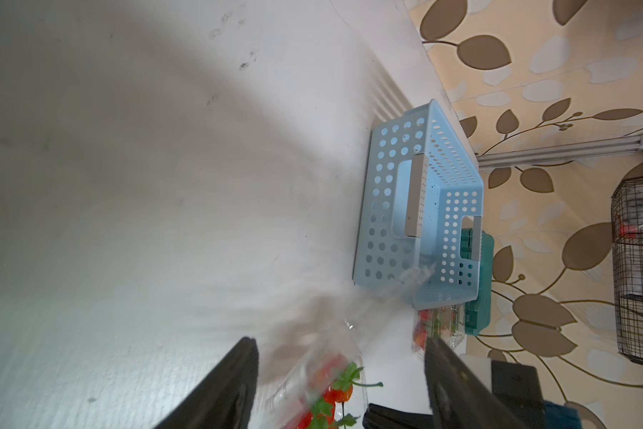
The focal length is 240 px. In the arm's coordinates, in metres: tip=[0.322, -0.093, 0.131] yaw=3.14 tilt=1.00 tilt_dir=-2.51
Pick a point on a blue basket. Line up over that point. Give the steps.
Blue basket: at (420, 133)
Going straight down, the gripper lands at: (212, 296)
Offset right in the image ≈ 0.173 m
Offset up in the image ≈ 0.137 m
Image right, in the arm's axes = (cos(yaw), sin(yaw)) = (cos(3.14), sin(3.14)) = (-1.000, 0.002)
Image up, in the arm's axes = (-sin(yaw), cos(yaw)) = (-0.002, -1.000)
Move = offset right * image right + offset up * image up = 0.173 * (-1.000, 0.002) + 0.137 * (-0.002, -1.000) = (-0.173, -0.137) m
Target = tip + move = (0.322, -0.093) + (-0.173, -0.137) = (0.149, -0.230) m
Distance to move = sqrt((-0.173)^2 + (-0.137)^2) = 0.221 m
Already lined up (within 0.02 m)? 0.221 >= 0.02, so no
